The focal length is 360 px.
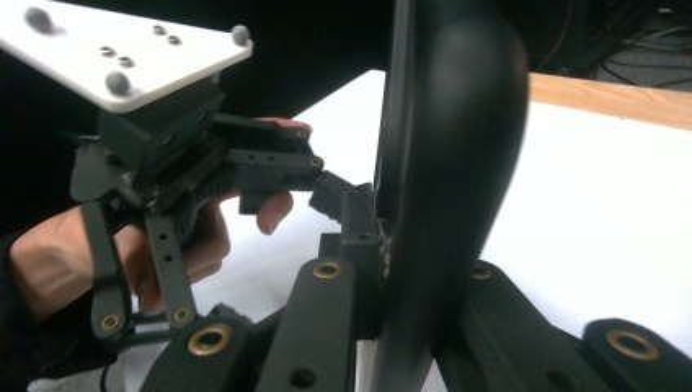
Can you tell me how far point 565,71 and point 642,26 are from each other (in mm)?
564

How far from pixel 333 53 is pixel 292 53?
0.553ft

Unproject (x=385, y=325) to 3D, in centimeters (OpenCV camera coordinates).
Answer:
(0.8, 2.6, 7.1)

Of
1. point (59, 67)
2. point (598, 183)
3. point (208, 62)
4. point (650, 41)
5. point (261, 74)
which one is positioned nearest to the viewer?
point (59, 67)

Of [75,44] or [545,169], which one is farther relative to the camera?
[545,169]

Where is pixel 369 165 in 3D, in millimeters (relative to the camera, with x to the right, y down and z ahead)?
(29, -34, 417)

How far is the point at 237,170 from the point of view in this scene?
176mm

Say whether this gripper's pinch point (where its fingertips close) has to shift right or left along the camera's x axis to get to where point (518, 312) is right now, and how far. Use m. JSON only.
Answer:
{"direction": "right", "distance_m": 0.021}

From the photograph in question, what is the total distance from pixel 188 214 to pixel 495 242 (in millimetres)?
231

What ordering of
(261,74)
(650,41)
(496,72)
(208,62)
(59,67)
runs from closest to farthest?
(496,72) < (59,67) < (208,62) < (261,74) < (650,41)

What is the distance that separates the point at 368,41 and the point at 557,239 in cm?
124.0

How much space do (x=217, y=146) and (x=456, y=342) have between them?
0.142m

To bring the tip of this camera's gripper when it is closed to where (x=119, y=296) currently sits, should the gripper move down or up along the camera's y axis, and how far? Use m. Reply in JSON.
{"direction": "down", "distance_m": 0.030}

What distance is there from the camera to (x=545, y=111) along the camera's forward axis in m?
0.392

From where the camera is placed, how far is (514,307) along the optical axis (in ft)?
0.207

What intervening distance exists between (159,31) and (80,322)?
0.188 meters

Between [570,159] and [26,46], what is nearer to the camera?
[26,46]

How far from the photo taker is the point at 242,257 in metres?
0.366

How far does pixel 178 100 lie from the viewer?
146 millimetres

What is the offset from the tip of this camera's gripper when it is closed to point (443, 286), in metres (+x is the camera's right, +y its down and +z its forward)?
(0.007, 0.008, -0.055)

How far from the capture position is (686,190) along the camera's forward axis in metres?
0.267

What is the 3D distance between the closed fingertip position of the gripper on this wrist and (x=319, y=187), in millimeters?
79

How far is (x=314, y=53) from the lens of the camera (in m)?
1.216

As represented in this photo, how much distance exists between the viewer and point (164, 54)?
0.135 meters

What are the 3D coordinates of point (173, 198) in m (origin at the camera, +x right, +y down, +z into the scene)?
(-0.075, 0.001, 0.154)

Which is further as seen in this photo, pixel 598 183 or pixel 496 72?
pixel 598 183

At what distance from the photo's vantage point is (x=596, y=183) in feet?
0.978
